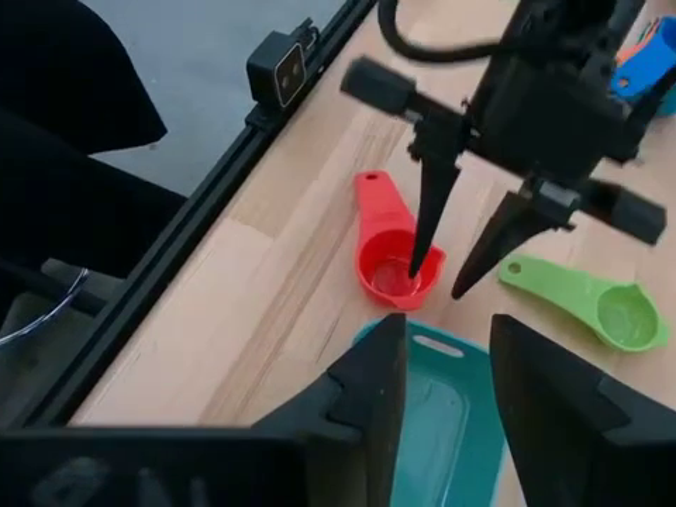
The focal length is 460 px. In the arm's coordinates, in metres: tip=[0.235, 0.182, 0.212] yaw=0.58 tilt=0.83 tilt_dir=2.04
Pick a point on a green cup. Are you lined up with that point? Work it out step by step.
Green cup: pixel (599, 306)
Where the gripper would land, going straight down: (380, 427)
Offset right in the image ~ 0.170 m
Offset up in the image ~ 0.090 m
Image right, in the arm's axes = (cos(yaw), sin(yaw)) = (cos(0.58), sin(0.58)) = (0.836, 0.548)
Image up, in the arm's axes = (-sin(yaw), cos(yaw)) = (-0.548, 0.836)
Move = offset right * image right + offset up * image up = 0.170 * (0.836, 0.548) + 0.090 * (-0.548, 0.836) = (0.093, 0.168) m
Goal = tip + move = (0.235, 0.182) + (0.093, 0.168) = (0.328, 0.350) m
Length of the move = sqrt(0.093**2 + 0.168**2) = 0.192 m
Lined up (within 0.02 m)? 0.192 >= 0.02, so no
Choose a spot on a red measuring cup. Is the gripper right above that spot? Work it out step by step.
Red measuring cup: pixel (390, 268)
Where the gripper would land, going straight down: (380, 427)
Offset right in the image ~ 0.004 m
Offset up in the image ~ 0.118 m
Image right, in the arm's axes = (cos(yaw), sin(yaw)) = (cos(0.58), sin(0.58)) = (0.836, 0.548)
Image up, in the arm's axes = (-sin(yaw), cos(yaw)) = (-0.548, 0.836)
Move = offset right * image right + offset up * image up = 0.004 * (0.836, 0.548) + 0.118 * (-0.548, 0.836) = (-0.061, 0.101) m
Goal = tip + move = (0.235, 0.182) + (-0.061, 0.101) = (0.174, 0.283) m
Length of the move = sqrt((-0.061)**2 + 0.101**2) = 0.118 m
Lined up (within 0.02 m)? 0.118 >= 0.02, so no
